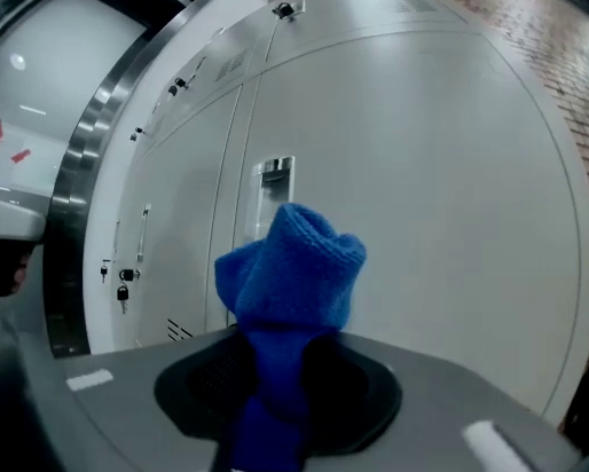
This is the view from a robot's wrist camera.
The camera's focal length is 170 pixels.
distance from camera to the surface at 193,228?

17.7cm

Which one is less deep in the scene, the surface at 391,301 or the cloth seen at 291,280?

the cloth seen at 291,280

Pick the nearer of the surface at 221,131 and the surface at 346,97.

the surface at 346,97

